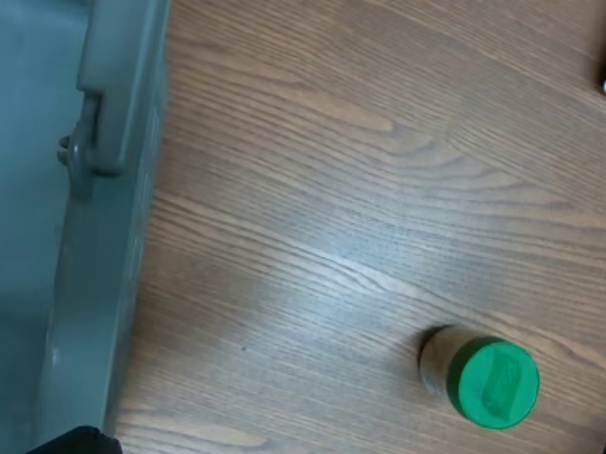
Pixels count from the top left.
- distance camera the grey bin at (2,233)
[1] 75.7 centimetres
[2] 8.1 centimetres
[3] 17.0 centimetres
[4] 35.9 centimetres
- 4
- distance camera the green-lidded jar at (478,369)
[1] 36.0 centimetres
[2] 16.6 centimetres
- 1
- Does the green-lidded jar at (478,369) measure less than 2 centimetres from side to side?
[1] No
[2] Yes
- 1
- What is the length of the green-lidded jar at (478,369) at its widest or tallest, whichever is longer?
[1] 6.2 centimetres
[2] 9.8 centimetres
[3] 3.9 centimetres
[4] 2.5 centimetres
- 2
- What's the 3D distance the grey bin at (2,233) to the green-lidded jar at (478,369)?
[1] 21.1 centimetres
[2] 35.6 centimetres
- 2
